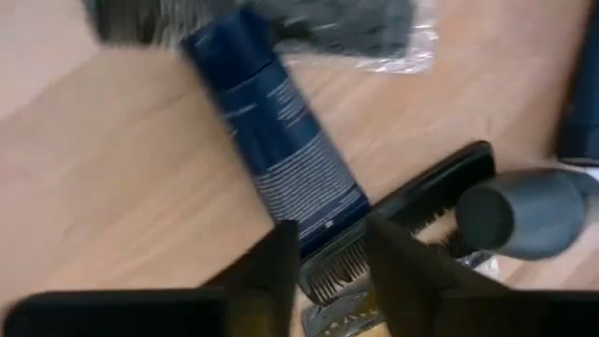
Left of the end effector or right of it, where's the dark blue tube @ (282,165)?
left
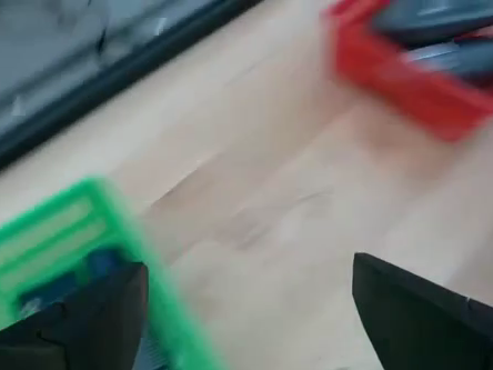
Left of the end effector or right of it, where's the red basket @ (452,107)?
right
